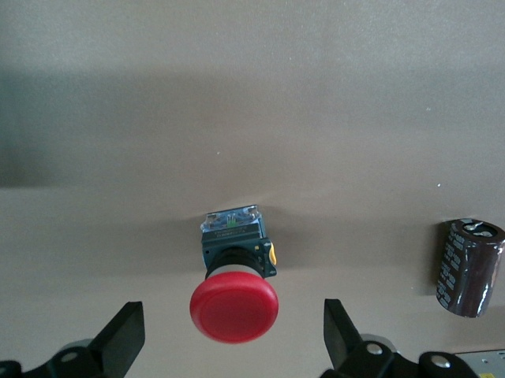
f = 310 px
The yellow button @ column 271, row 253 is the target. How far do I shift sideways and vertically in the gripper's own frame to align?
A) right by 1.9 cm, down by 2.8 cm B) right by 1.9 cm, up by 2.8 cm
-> B
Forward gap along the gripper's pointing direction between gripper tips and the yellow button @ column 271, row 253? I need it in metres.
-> 0.005 m.
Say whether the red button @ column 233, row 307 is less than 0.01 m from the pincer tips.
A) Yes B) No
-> B
